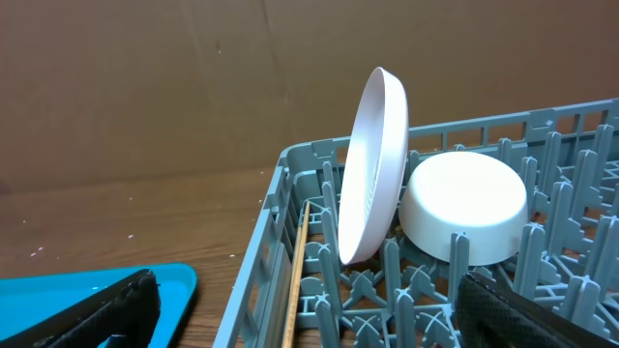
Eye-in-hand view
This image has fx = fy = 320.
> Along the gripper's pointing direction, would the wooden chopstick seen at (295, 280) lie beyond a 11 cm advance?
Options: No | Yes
Yes
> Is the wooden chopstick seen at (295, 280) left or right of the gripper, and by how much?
1.2 cm left
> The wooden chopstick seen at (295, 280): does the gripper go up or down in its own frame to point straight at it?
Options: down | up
down
